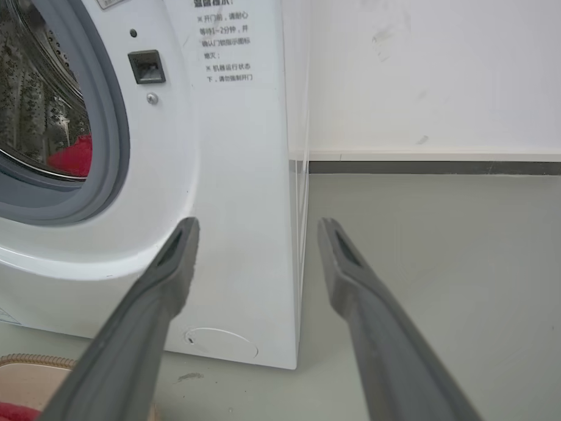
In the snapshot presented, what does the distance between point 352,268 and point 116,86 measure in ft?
0.744

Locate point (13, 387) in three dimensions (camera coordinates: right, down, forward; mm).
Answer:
(-388, 260, 390)

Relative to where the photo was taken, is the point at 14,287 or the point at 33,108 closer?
the point at 14,287

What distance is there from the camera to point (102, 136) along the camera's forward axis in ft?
0.801

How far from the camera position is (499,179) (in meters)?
0.857

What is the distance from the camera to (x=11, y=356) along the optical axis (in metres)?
0.372

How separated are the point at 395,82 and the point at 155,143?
0.680 m

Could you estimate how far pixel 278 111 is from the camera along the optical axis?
0.200 metres

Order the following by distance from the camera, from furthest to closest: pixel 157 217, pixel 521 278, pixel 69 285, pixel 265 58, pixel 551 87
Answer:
pixel 551 87 → pixel 521 278 → pixel 69 285 → pixel 157 217 → pixel 265 58

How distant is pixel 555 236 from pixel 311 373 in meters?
0.625

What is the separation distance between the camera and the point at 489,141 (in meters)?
0.813

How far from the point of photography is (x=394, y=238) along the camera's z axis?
724mm

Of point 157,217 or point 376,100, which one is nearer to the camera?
point 157,217

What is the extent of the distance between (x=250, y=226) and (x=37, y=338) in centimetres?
59.4

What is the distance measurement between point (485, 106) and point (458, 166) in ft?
0.553

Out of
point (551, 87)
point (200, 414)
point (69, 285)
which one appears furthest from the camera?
point (551, 87)

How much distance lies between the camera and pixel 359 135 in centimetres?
85.2

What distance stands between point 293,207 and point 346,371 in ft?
1.213

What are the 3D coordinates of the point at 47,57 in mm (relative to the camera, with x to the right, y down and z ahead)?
(-502, -332, 591)

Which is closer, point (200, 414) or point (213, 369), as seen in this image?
point (200, 414)

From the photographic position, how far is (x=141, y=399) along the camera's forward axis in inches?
2.40

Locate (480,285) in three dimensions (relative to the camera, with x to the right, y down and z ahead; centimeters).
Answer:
(39.0, 14.6, 61.7)

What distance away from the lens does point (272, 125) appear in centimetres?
20.6
